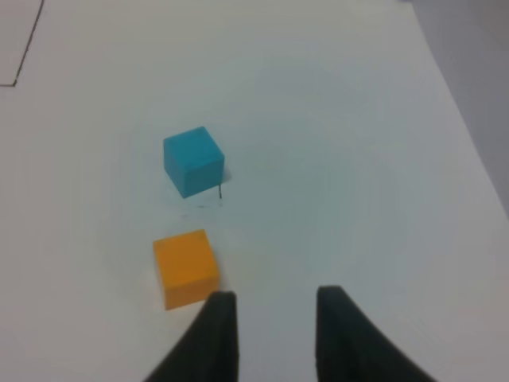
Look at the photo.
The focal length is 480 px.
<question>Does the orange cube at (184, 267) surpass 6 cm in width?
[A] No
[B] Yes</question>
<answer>A</answer>
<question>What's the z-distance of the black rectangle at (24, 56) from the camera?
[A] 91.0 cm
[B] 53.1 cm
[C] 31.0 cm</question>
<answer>B</answer>
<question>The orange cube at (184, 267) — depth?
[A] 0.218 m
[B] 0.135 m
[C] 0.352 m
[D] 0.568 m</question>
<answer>C</answer>
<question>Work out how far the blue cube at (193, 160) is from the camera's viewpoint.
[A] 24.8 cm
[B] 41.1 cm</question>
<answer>B</answer>
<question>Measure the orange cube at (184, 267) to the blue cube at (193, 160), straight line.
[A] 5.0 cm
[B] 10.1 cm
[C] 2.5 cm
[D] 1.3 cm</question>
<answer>B</answer>
